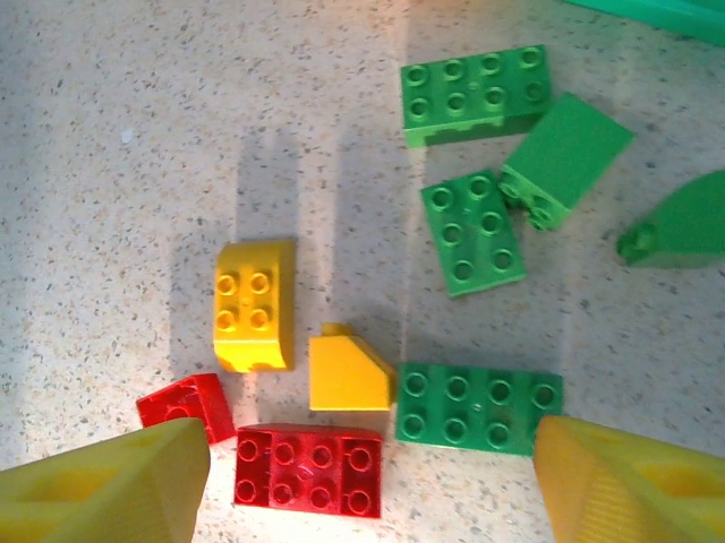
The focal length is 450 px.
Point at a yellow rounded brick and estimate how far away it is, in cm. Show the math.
Position in the image: (256, 303)
Edge pixels: (252, 371), (255, 240)
Size in pixels = sqrt((255 - 252)**2 + (371 - 240)**2) = 131 px
True size ~ 6.1 cm
Depth = focal length * true size / size in pixels = 450 * 6.1 / 131 = 21.0 cm
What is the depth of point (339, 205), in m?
0.22
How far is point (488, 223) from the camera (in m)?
0.18
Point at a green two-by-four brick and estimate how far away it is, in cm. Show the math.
Position in the image: (479, 405)
Edge pixels: (475, 450), (482, 367)
Size in pixels = sqrt((482 - 475)**2 + (450 - 367)**2) = 83 px
True size ~ 3.1 cm
Depth = focal length * true size / size in pixels = 450 * 3.1 / 83 = 16.8 cm
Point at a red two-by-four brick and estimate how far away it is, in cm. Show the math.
Position in the image: (308, 466)
Edge pixels: (236, 464), (380, 474)
Size in pixels = sqrt((380 - 236)**2 + (474 - 464)**2) = 144 px
True size ~ 6.2 cm
Depth = focal length * true size / size in pixels = 450 * 6.2 / 144 = 19.4 cm
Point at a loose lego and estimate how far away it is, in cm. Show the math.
Position in the image: (472, 232)
Edge pixels: (456, 177), (489, 287)
Size in pixels = sqrt((489 - 456)**2 + (287 - 177)**2) = 115 px
True size ~ 4.8 cm
Depth = focal length * true size / size in pixels = 450 * 4.8 / 115 = 18.8 cm
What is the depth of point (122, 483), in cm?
6.4
